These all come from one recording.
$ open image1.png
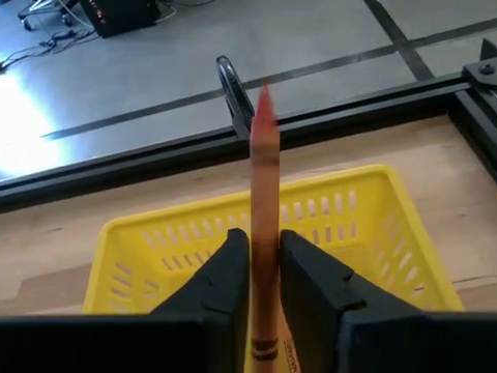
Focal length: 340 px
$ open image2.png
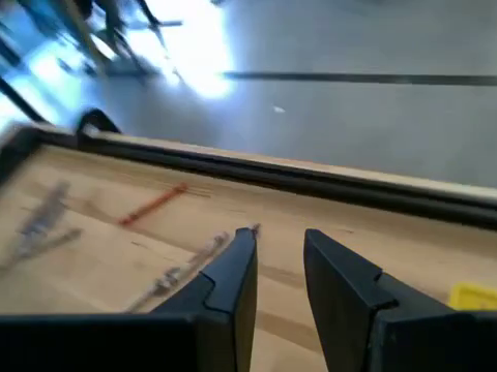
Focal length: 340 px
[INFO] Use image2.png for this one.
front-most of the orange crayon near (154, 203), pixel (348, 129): orange crayon near (154, 203)
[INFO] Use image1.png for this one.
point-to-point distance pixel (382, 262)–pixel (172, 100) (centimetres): 185.3
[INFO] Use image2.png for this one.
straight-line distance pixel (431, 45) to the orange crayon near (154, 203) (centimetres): 192.5
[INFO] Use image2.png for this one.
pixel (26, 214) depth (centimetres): 48.0
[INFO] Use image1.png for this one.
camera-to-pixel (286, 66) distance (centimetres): 181.5
